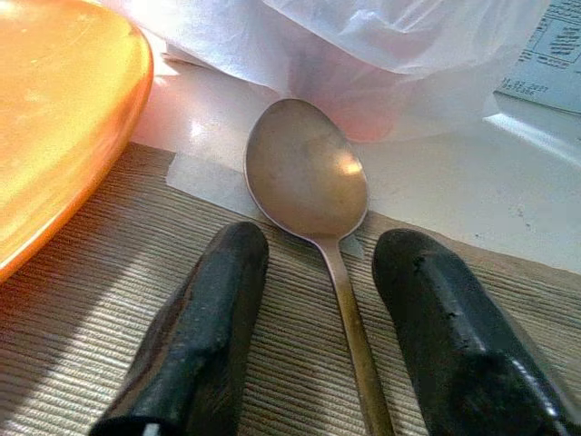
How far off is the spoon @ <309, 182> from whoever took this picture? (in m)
0.122 meters.
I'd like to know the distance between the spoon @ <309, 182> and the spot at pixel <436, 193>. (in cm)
5.1 centimeters.
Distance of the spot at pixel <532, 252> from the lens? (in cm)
12.3 centimeters.
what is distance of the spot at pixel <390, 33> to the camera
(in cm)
9.6 centimeters.
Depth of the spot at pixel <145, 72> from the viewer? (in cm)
13.6 centimeters.
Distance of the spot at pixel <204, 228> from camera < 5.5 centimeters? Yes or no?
No.
